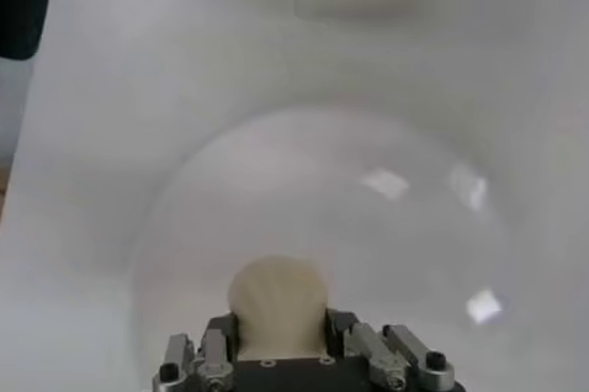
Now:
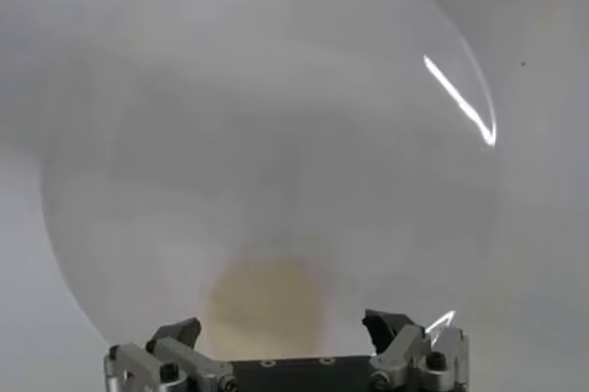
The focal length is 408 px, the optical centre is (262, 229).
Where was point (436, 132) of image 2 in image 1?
[459, 259]
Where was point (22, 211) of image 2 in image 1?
[106, 337]
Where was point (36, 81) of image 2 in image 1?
[118, 230]
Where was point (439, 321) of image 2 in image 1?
out of view
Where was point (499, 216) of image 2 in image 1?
[519, 329]
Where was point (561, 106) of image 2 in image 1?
[574, 228]
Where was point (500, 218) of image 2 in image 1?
[520, 331]
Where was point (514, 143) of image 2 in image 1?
[531, 263]
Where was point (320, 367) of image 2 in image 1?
on the gripper
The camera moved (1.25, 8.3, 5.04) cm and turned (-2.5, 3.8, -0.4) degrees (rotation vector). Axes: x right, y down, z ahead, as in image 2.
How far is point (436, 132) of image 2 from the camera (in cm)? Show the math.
Match in image 1: (459, 259)
Lens distortion: small
With the camera's turn undone = (459, 259) rotated by (2.5, -3.8, 0.4) degrees = (426, 242)
Shift in y = 242 - 132 = 110 px
Pixels from centre = 242 - 229 = 13 px
Depth = (focal length * move down - pixels from centre * move ahead) / shift = (408 * 8.3 - 13 * 5.04) / 110 = (3386.4 - 65.52) / 110 = 3320.88 / 110 = 30.2 cm
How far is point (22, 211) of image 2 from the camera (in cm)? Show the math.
Match in image 1: (106, 337)
Lens distortion: small
With the camera's turn undone = (106, 337) rotated by (2.5, -3.8, 0.4) degrees = (75, 320)
Shift in y = 320 - 211 = 109 px
Pixels from centre = 320 - 229 = 91 px
Depth = (focal length * move down - pixels from centre * move ahead) / shift = (408 * 8.3 - 91 * 5.04) / 109 = (3386.4 - 458.64) / 109 = 2927.76 / 109 = 26.9 cm
